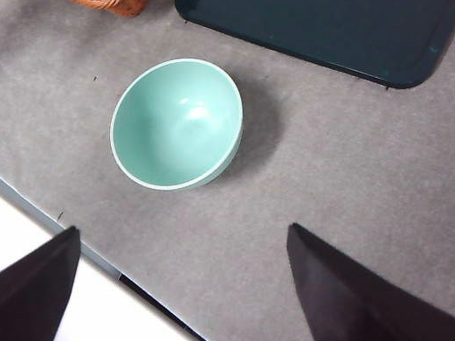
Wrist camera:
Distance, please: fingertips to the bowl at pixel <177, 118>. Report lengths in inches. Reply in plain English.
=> From the fingertips, the distance to the bowl at pixel <177, 118> comes to 10.8 in.
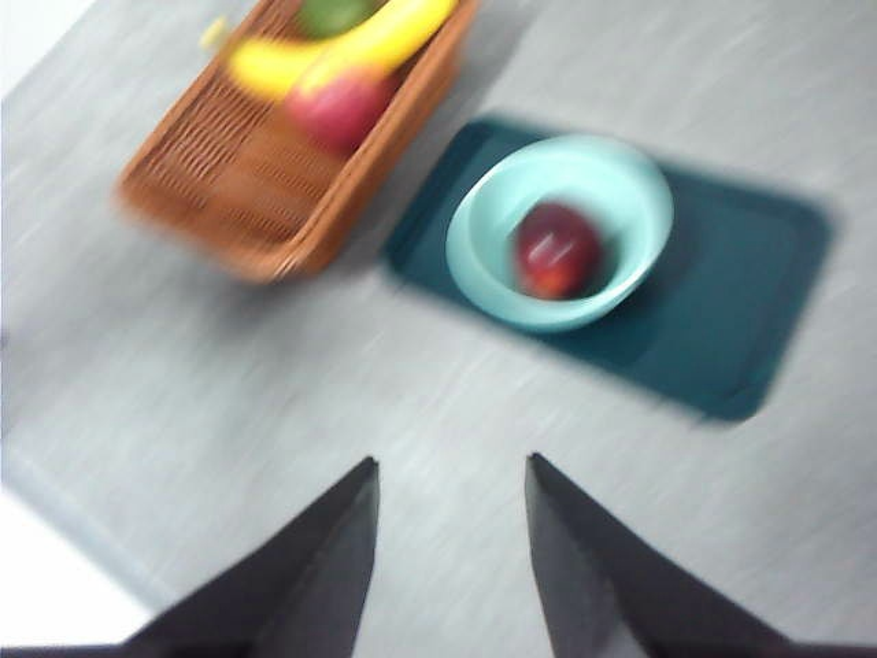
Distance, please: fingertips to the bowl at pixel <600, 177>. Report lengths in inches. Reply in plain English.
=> From the fingertips, the distance to the bowl at pixel <600, 177> comes to 12.4 in.
